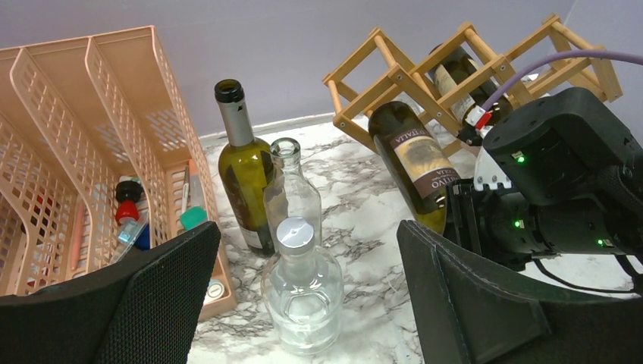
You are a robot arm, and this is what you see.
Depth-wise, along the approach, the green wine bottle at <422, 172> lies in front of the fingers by 19 cm.
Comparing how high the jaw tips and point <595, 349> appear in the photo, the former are higher.
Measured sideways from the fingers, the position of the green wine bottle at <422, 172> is 13 cm to the right.
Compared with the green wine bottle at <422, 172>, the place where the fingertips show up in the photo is lower.
